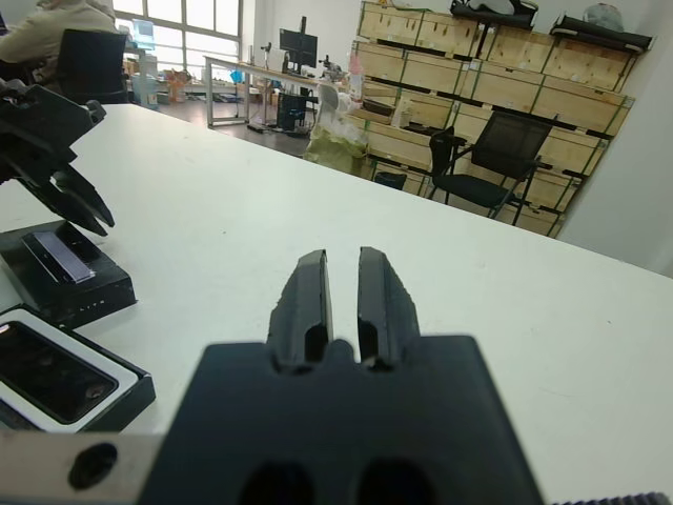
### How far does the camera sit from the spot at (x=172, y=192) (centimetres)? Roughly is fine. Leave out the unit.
42

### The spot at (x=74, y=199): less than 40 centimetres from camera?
yes

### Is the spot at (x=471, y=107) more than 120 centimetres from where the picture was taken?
yes

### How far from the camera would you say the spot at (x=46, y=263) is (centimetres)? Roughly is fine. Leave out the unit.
22

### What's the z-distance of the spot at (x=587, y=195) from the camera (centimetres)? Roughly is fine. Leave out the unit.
207

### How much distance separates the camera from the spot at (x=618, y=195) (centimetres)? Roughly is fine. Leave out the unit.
197

